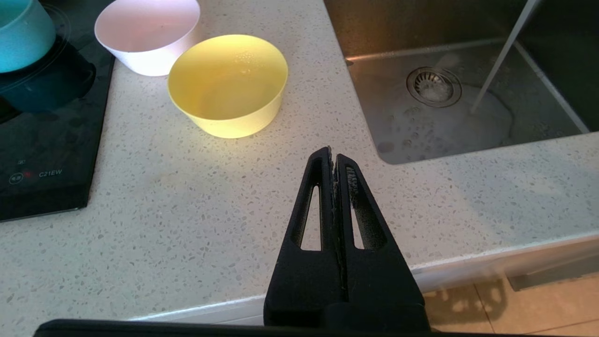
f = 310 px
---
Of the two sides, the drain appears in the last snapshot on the right.
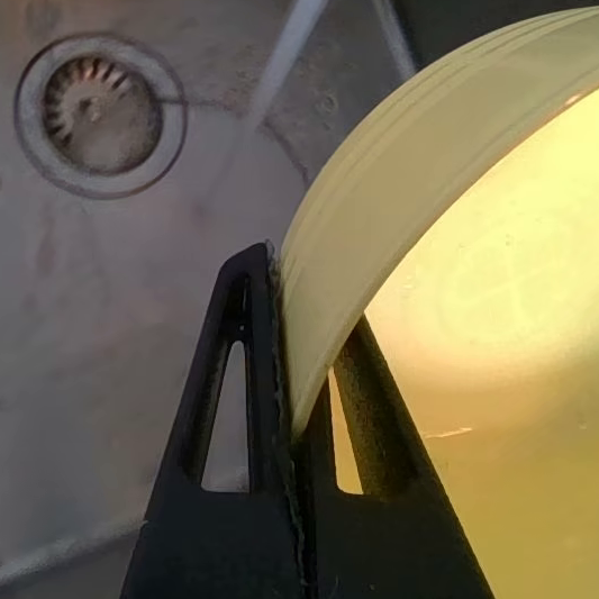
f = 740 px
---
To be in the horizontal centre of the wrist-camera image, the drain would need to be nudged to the right.
